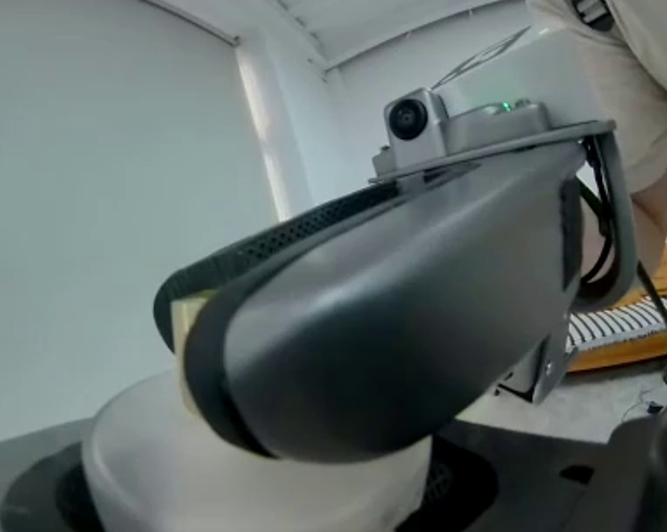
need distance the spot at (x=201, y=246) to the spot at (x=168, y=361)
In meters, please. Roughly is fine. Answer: Looks like 0.47 m.
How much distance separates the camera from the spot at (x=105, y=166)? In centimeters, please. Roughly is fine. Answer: It's about 62 cm away.
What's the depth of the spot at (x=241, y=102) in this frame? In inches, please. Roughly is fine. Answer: About 55 in.
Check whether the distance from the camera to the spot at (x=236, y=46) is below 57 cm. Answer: nope
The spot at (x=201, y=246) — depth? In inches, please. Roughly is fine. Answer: Around 38 in.
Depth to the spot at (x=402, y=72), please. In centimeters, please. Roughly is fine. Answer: Roughly 215 cm.
